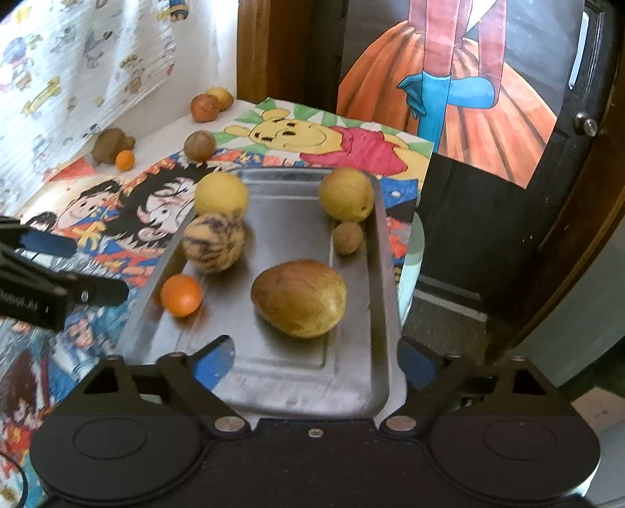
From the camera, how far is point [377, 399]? Estimated at 166 millimeters.
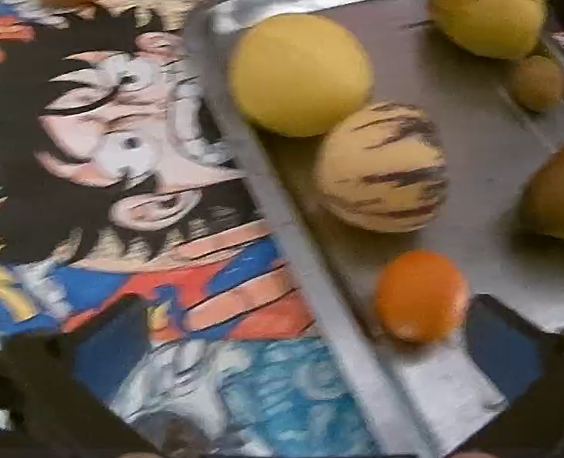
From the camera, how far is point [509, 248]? Estimated at 229 millimeters.
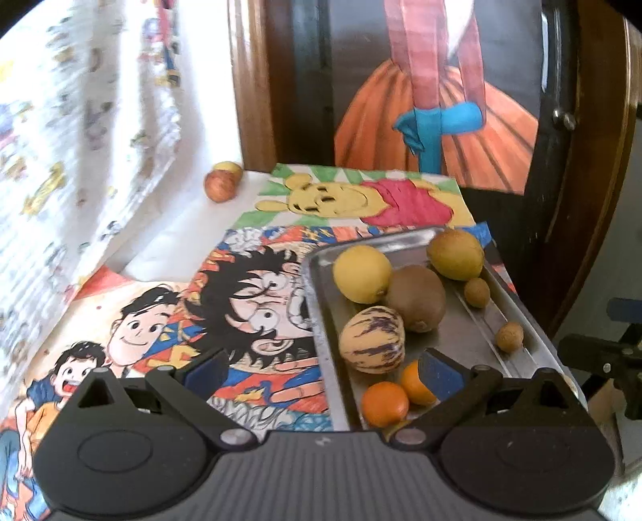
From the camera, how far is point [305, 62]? Estimated at 608 millimeters.
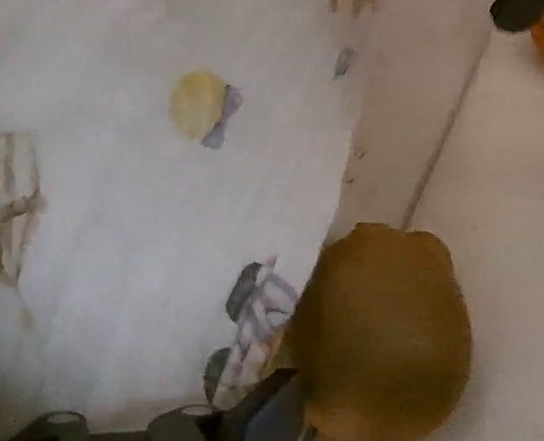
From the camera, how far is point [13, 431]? Estimated at 98 millimeters.
